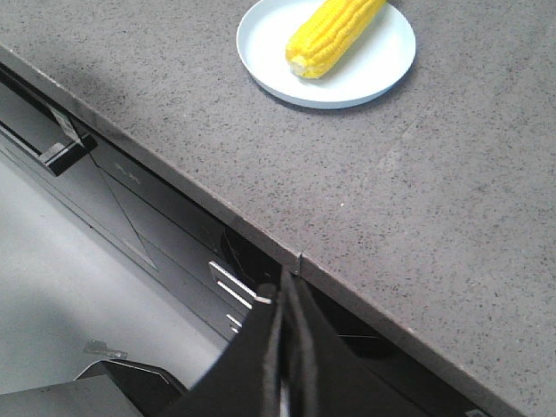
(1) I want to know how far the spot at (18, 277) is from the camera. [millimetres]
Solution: 1202 millimetres.
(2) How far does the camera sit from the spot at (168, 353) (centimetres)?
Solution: 110.3 centimetres.
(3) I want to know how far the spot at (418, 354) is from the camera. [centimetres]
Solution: 32.5 centimetres.
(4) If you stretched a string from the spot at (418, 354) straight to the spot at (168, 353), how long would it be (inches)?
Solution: 35.4 inches.
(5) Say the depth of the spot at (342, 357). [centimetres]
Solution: 7.9 centimetres.
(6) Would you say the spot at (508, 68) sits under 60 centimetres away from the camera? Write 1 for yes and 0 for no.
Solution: 1
